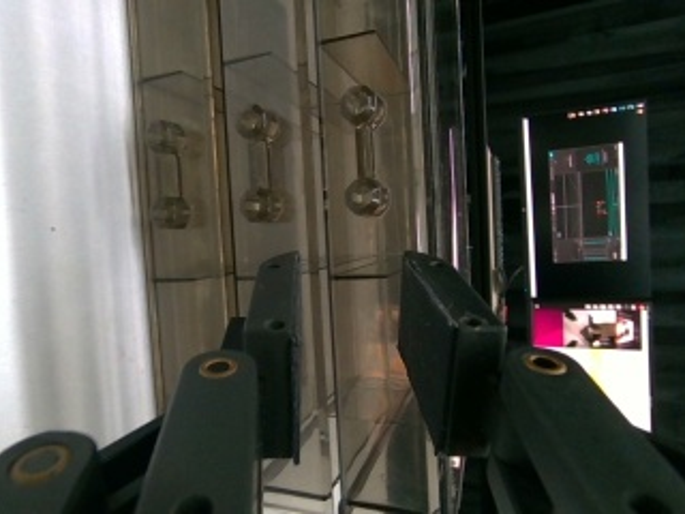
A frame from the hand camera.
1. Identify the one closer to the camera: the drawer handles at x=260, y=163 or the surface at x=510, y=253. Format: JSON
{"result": "drawer handles at x=260, y=163"}
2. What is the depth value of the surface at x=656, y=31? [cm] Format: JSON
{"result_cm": 165.8}
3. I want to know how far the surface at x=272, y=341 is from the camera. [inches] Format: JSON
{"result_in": 2.9}
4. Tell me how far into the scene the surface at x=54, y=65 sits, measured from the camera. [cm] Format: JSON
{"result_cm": 13.4}
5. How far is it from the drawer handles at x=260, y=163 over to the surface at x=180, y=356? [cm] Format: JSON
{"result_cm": 7.5}
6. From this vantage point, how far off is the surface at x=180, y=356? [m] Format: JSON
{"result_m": 0.164}
